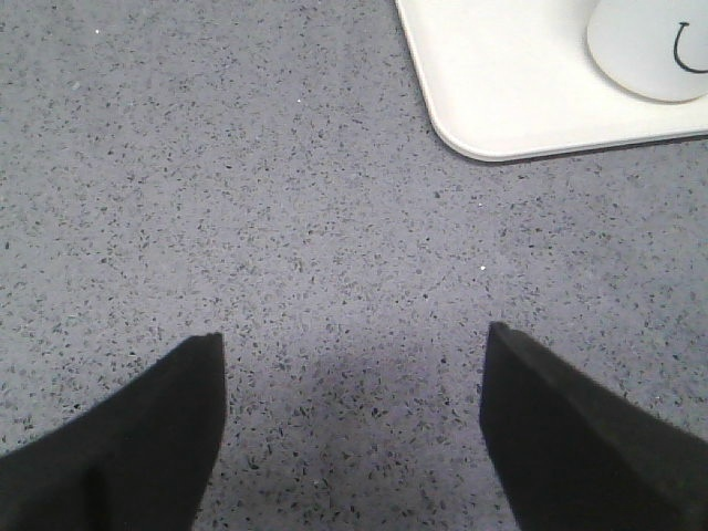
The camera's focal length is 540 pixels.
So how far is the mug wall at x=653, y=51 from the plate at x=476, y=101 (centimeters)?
10.7 centimeters.
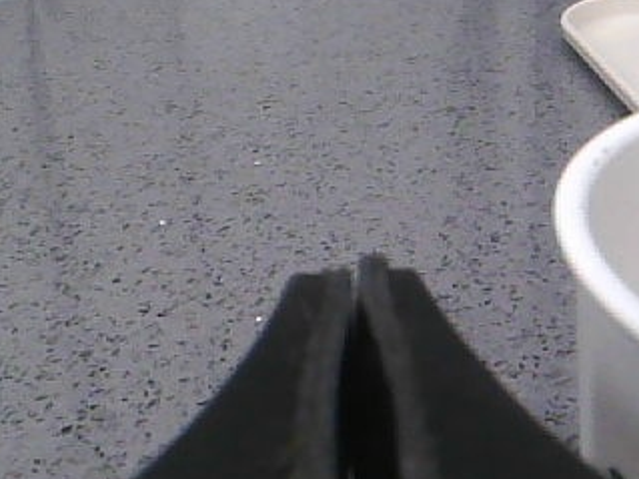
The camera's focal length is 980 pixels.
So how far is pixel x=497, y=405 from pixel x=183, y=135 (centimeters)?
31.5 centimeters.
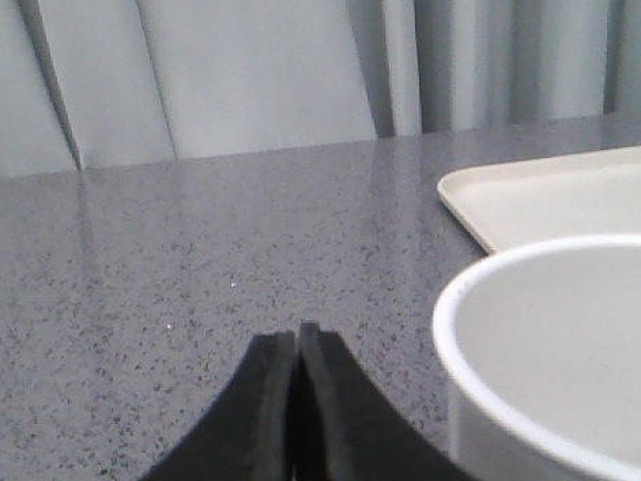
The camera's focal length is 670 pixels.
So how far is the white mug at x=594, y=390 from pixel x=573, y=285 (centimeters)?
2.9 centimeters.
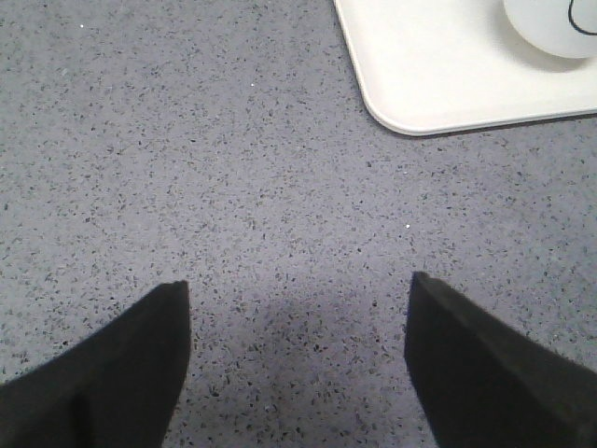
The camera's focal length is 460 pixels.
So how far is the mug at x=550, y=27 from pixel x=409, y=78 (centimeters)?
10.1 centimeters.
